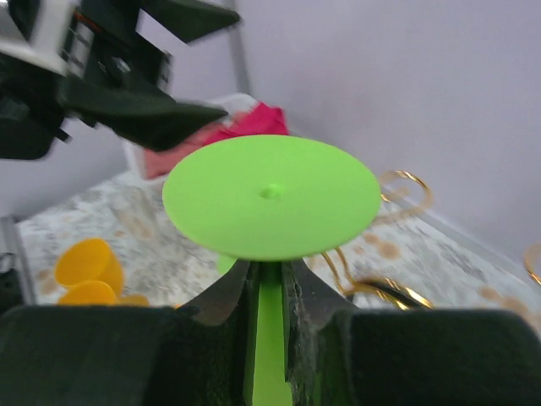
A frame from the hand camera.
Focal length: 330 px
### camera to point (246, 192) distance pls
It's roughly 0.110m from the lens.

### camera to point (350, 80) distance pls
It's roughly 0.692m from the lens.

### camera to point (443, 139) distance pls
It's roughly 0.588m from the lens.

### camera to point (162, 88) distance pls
It's roughly 0.324m from the lens.

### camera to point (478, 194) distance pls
It's roughly 0.590m from the lens.

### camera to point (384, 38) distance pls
It's roughly 0.579m from the lens.

